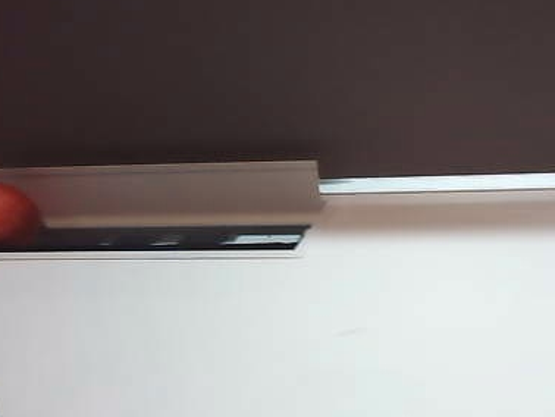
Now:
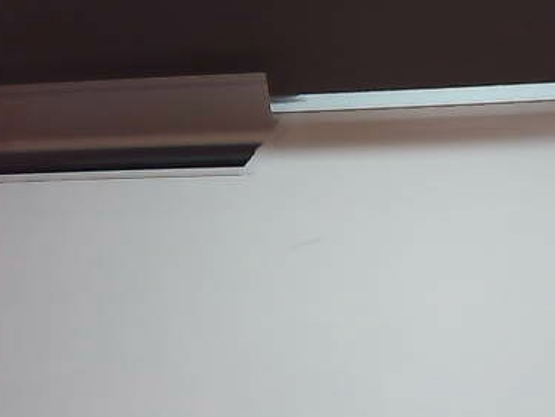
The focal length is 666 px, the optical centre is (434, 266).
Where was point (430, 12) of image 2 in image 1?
[471, 108]
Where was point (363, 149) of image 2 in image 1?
[405, 233]
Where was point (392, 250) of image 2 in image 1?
[434, 340]
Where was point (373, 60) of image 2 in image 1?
[416, 149]
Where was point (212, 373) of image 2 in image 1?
out of view
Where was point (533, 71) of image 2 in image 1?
out of view
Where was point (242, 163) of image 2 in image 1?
[294, 246]
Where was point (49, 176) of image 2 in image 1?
[114, 254]
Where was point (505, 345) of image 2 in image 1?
out of view
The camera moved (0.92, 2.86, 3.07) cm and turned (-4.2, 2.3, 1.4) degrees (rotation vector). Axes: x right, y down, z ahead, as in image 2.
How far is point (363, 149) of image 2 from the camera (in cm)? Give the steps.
Match in image 1: (405, 233)
Lens distortion: small
With the camera's turn undone = (405, 233) rotated by (4.2, -2.3, -1.4) degrees = (376, 185)
Shift in y = 185 - 149 = 36 px
Pixels from centre = 185 - 266 = -81 px
Depth = (focal length · move down - pixels from centre · move ahead) / shift = (666 · 2.86 - (-81) · 3.07) / 36 = (1904.76 - (-248.67)) / 36 = 2153.43 / 36 = 59.8 cm
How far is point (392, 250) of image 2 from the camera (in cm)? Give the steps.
Match in image 1: (434, 340)
Lens distortion: small
With the camera's turn undone = (434, 340) rotated by (4.2, -2.3, -1.4) degrees = (409, 291)
Shift in y = 291 - 250 = 41 px
Pixels from centre = 291 - 266 = 25 px
Depth = (focal length · move down - pixels from centre · move ahead) / shift = (666 · 2.86 - 25 · 3.07) / 41 = (1904.76 - 76.75) / 41 = 1828.01 / 41 = 44.6 cm
